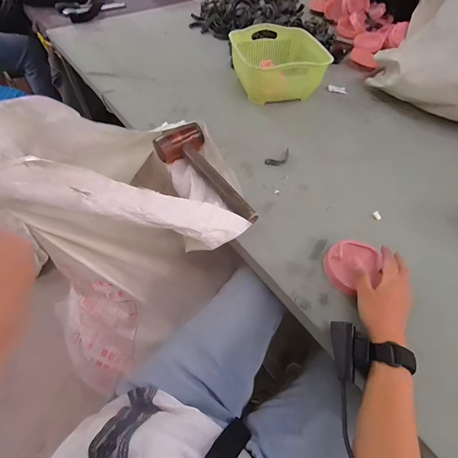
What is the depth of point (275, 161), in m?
0.60
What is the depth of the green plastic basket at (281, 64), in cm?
75.7
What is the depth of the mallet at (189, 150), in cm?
53.1
